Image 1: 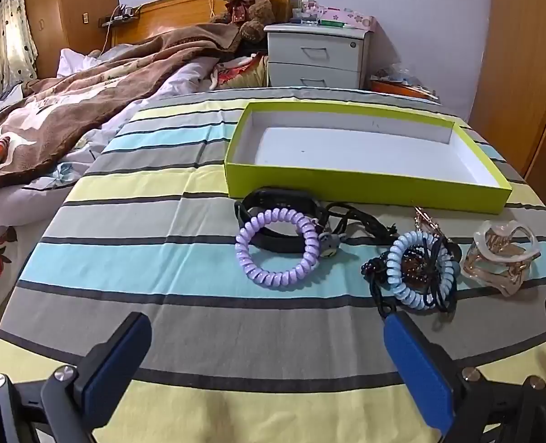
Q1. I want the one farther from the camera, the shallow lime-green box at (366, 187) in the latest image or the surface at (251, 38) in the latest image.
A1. surface at (251, 38) in the latest image

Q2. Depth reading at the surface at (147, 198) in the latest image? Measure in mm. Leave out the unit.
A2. 239

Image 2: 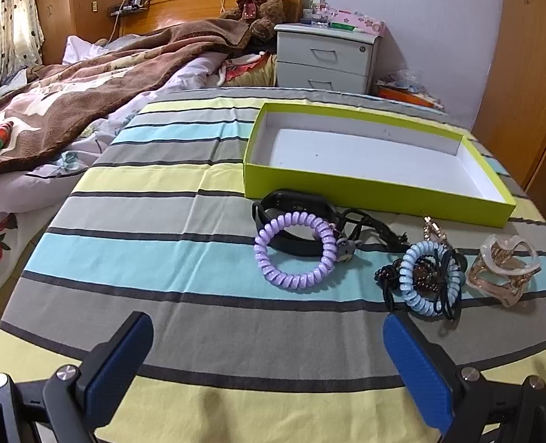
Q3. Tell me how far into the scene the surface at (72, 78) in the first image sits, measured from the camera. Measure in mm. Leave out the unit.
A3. 1061

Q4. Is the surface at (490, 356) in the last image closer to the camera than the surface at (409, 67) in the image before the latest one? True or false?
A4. true

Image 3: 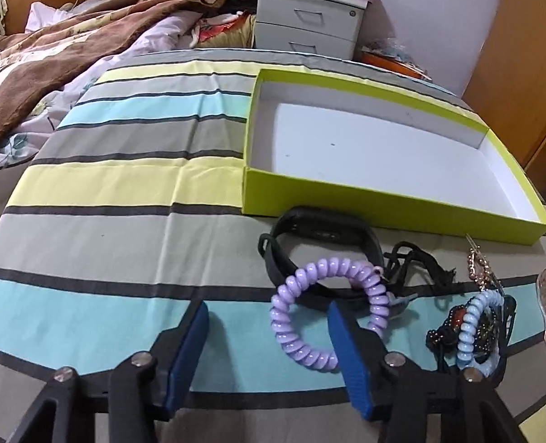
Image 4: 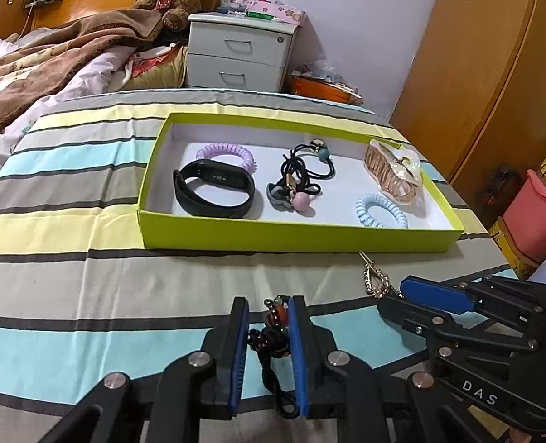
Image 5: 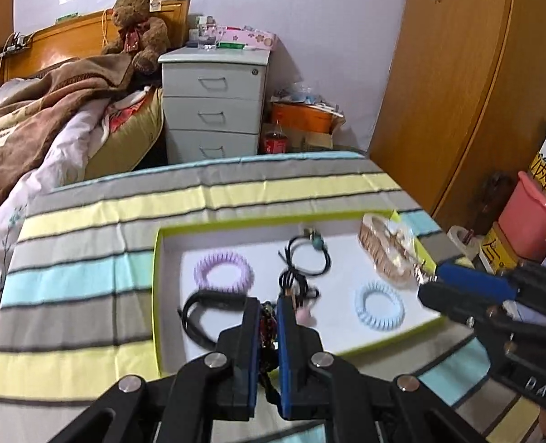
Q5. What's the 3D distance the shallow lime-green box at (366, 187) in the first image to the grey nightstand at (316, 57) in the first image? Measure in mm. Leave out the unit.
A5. 979

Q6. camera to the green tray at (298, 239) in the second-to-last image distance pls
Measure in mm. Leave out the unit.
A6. 187

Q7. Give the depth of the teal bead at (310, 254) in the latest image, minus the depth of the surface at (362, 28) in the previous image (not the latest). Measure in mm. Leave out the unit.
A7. -827

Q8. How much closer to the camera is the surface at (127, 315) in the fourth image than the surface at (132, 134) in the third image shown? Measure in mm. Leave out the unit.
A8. 61

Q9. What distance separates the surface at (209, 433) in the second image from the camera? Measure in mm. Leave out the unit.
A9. 106

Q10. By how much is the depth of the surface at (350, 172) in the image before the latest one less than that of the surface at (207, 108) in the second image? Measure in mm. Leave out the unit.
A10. 91

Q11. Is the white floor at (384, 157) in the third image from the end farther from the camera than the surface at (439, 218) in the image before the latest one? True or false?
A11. false

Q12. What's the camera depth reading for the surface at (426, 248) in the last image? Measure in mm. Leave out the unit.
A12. 332

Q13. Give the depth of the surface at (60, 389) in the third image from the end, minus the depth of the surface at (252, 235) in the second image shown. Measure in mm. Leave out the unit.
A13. -155

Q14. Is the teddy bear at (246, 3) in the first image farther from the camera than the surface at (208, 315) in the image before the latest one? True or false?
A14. true

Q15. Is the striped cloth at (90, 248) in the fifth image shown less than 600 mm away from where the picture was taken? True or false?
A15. true

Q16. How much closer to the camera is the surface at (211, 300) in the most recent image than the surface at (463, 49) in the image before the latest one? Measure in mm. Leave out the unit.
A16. 449

